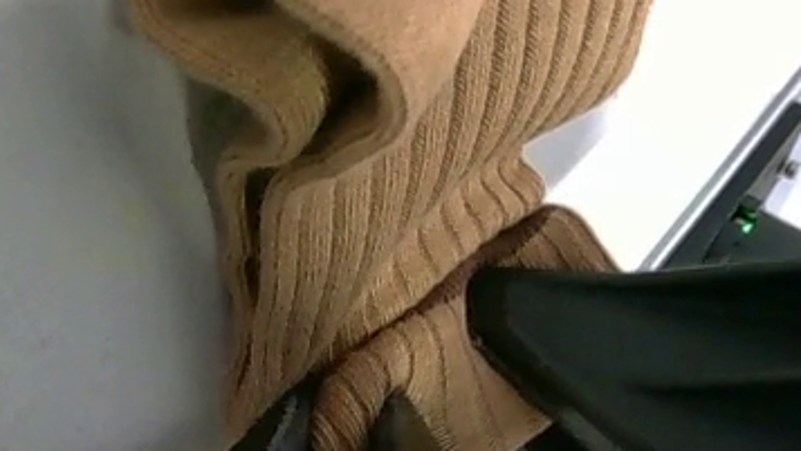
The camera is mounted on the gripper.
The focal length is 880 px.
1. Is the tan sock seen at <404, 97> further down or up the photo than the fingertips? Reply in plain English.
The tan sock seen at <404, 97> is further up in the photo.
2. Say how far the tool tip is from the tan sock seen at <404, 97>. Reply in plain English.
Straight-line range from the fingertips to the tan sock seen at <404, 97>: 67 millimeters.
